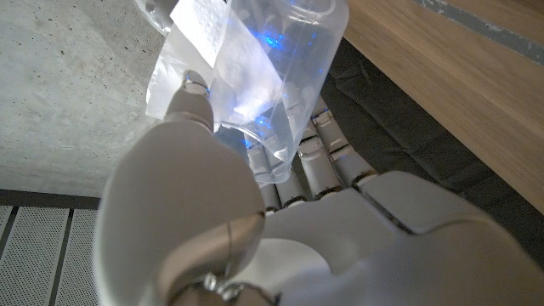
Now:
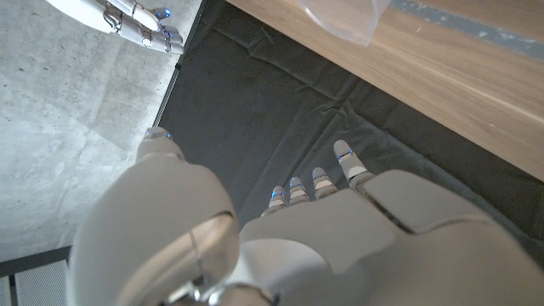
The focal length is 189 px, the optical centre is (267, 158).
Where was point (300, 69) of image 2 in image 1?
[399, 127]
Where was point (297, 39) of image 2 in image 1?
[408, 92]
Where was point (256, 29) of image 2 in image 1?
[352, 61]
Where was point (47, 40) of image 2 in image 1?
[152, 27]
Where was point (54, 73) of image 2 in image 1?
[149, 56]
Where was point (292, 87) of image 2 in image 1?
[382, 145]
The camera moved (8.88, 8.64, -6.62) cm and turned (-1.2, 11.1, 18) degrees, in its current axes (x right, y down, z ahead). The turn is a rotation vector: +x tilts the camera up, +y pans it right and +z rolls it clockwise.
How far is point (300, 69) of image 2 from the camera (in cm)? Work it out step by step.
Match in image 1: (399, 127)
Lens distortion: small, but non-square pixels can throw off triangulation
Depth by eye: about 56.7 cm
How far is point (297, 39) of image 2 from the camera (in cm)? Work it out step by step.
Match in image 1: (408, 92)
Lens distortion: small, but non-square pixels can throw off triangulation
Depth by eye: about 54.4 cm
